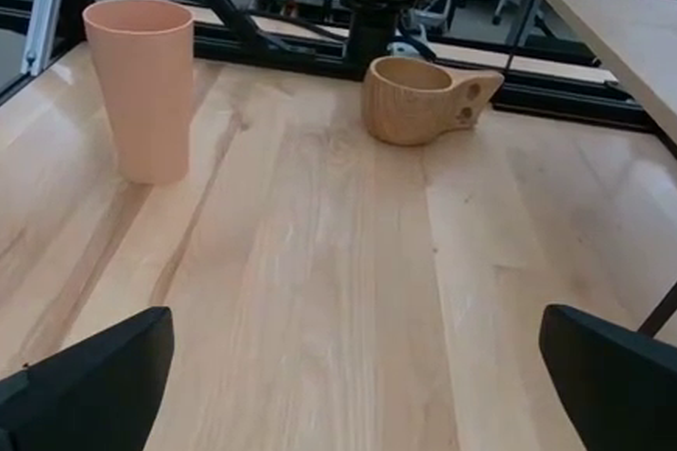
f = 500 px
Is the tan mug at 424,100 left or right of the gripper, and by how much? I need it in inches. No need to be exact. 4 in right
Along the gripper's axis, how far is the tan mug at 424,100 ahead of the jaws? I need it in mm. 400 mm
